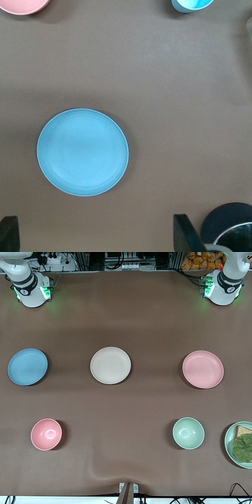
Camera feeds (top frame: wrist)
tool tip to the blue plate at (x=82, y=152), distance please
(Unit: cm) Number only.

42.7

